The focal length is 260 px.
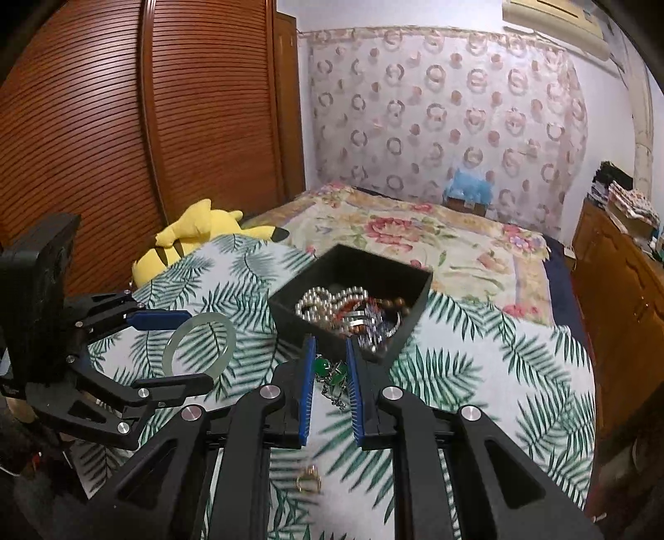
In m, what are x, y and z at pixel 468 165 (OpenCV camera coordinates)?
(1.048, -0.877, 1.602)

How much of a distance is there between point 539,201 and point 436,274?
1.424 meters

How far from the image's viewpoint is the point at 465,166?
1618 millimetres

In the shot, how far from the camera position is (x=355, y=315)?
0.868 feet

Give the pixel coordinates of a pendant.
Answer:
(328,372)

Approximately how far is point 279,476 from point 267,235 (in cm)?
74.5

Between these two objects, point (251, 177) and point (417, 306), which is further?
point (251, 177)

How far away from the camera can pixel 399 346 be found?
0.233 meters

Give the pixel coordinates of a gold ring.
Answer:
[309,484]

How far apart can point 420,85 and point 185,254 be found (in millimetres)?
1921

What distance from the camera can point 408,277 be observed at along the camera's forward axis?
282 mm

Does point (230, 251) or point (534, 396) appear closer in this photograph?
point (534, 396)

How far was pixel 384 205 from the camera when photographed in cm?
133.6

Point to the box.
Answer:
[291, 310]

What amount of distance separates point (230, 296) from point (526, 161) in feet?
6.688

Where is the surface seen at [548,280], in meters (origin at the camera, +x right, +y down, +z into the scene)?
(0.880, 0.001, 0.758)

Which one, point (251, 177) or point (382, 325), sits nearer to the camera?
point (382, 325)

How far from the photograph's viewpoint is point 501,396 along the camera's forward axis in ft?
0.631

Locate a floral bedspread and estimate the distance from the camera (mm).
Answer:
[414, 233], 1083 mm

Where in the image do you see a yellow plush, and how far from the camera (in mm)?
[195,239], 697 mm

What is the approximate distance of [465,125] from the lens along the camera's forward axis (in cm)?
144.1

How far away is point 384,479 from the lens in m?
0.153

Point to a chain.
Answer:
(338, 399)
